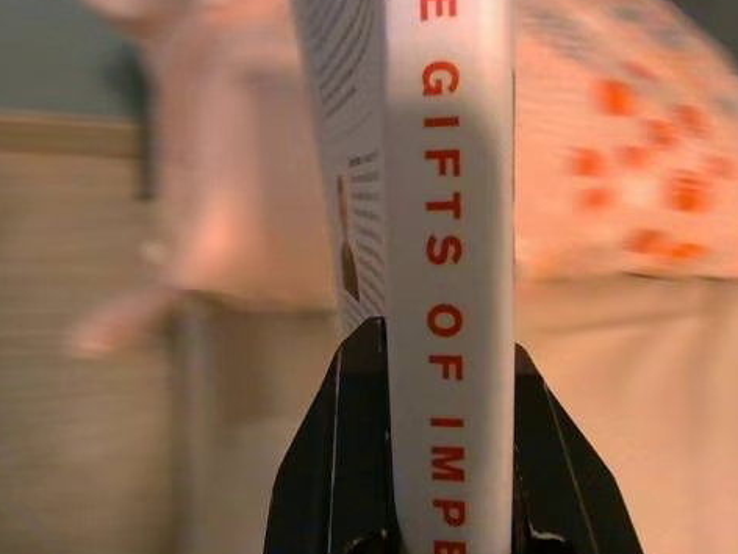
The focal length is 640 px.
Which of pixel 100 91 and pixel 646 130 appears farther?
pixel 100 91

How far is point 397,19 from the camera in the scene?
61 mm

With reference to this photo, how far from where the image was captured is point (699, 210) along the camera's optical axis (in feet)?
1.665

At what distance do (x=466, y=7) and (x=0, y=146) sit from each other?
1.022m

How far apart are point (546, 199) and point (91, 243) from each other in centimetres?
69.2

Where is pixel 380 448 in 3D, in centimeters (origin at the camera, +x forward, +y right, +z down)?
(7.3, 0.1, 1.9)

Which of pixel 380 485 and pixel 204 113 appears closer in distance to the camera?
pixel 380 485

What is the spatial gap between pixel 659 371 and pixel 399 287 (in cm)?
51.9

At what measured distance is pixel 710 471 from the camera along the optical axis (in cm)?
47.3

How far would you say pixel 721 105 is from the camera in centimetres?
55.7

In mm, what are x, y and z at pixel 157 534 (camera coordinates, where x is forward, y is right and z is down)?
(831, -273, 331)

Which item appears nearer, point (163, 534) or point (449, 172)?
point (449, 172)

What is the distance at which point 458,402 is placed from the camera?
0.207ft

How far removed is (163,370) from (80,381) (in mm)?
106

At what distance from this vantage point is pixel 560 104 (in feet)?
1.474

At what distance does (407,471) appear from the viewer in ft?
0.213

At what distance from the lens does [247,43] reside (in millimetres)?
419

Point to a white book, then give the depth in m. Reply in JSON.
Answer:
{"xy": [446, 124], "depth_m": 0.061}
